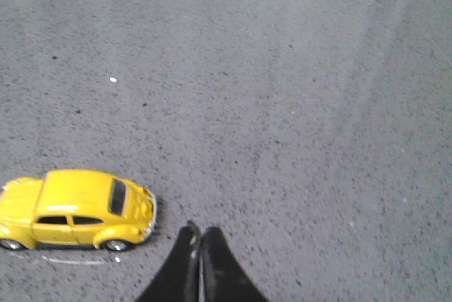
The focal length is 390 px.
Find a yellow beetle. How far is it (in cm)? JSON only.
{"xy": [77, 207], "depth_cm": 24.1}
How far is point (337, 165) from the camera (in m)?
0.314
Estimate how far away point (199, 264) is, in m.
0.091
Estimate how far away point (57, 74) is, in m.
0.388
